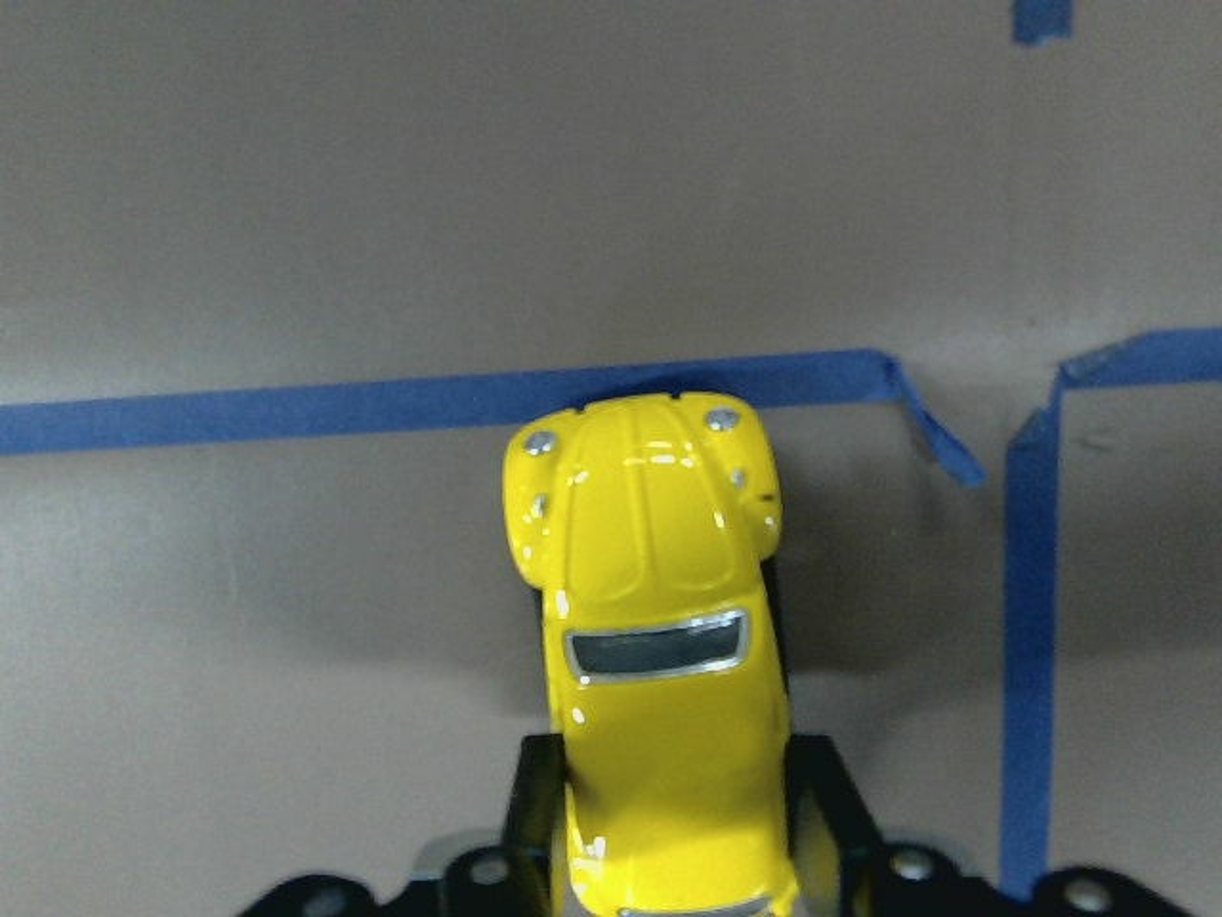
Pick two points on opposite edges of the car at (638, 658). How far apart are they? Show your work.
True size ≈ 4.0 cm
Edge pixels: (545, 662), (780, 652)
Apparent size = √((780 - 545)² + (662 - 652)²) = 235 px
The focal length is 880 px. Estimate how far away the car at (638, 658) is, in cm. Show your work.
Depth = focal length × true size / apparent size = 880 × 4.0 / 235 = 15.0 cm
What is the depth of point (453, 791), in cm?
19.0
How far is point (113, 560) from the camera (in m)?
0.183
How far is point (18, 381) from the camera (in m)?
0.176
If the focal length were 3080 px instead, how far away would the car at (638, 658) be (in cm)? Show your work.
Depth = focal length × true size / apparent size = 3080 × 4.0 / 235 = 52.4 cm
